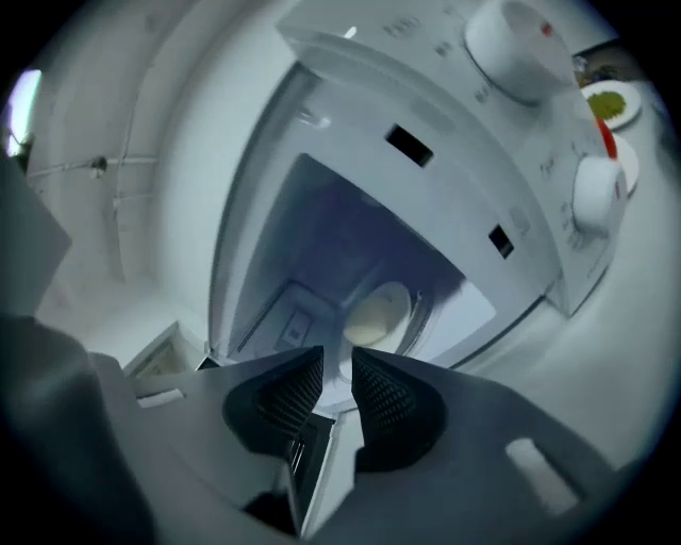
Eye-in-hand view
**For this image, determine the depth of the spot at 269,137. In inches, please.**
2.5 in

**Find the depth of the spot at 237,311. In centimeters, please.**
14.4 cm

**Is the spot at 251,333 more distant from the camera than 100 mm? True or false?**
true

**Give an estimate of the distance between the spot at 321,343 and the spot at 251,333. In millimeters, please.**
148 mm

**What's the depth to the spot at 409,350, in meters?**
0.156 m

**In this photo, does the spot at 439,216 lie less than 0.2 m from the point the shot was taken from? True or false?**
true

